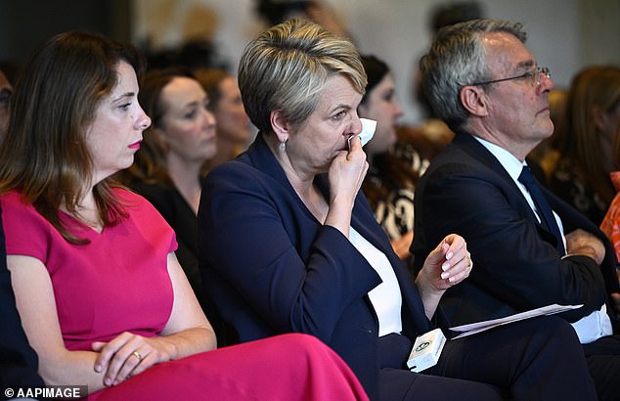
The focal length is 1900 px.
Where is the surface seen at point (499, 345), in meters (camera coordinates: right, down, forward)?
(0.57, 0.44, 5.75)

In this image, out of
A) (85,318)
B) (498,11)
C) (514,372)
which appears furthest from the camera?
(498,11)

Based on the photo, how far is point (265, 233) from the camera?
5.12m

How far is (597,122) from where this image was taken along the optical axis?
30.1 feet

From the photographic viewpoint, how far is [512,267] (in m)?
6.07

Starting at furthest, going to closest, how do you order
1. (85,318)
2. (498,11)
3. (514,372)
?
(498,11)
(514,372)
(85,318)

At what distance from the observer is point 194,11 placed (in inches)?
665

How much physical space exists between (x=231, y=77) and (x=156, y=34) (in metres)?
5.44

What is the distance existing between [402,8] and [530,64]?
11432 millimetres

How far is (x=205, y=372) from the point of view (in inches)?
171

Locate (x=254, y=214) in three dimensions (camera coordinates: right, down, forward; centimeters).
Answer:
(-15, 4, 518)

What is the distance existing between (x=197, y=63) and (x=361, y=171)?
11073 mm

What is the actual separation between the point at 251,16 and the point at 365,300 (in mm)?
11741

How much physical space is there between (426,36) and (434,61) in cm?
1146

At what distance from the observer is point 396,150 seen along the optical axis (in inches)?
384

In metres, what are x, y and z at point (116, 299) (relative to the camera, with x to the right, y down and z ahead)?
(-0.49, 0.25, 4.80)

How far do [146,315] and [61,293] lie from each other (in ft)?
1.18

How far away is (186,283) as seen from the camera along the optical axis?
5.38 metres

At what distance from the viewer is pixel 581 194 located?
8914mm

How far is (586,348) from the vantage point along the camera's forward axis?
6340 mm

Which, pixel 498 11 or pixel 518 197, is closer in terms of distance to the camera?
pixel 518 197

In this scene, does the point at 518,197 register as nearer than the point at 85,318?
No

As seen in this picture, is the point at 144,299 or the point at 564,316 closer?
the point at 144,299
